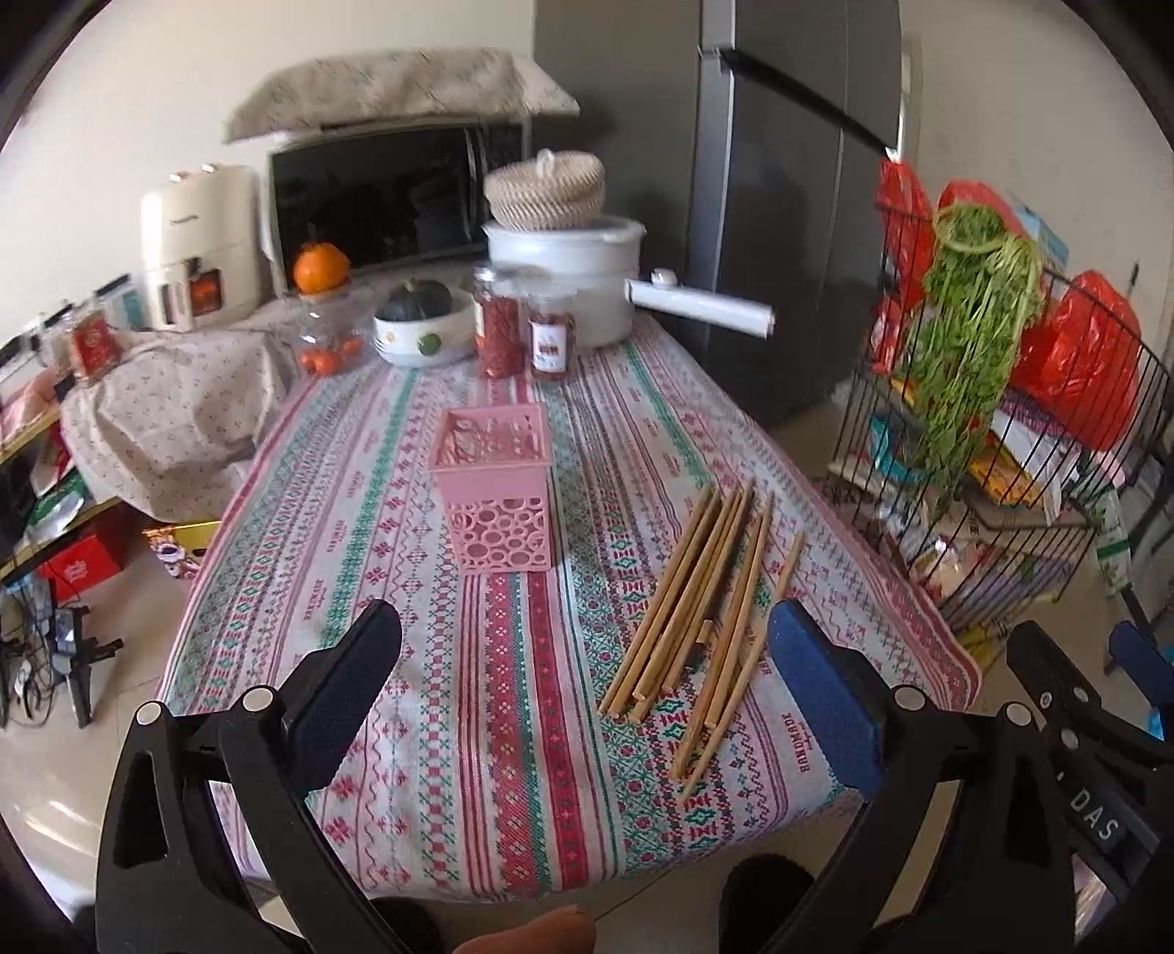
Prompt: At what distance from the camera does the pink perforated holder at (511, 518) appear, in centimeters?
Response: 29.1 cm.

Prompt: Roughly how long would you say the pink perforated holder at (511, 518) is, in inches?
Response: Best guess, 4.6 in.

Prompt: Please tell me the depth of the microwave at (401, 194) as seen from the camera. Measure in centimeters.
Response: Roughly 58.4 cm from the viewpoint.

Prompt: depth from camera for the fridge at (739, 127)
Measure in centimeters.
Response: I'd estimate 51.3 cm.

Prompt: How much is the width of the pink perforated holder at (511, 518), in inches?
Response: 2.6 in, roughly.

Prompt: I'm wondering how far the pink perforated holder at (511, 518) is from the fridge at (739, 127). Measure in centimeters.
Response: Somewhere around 67.5 cm.

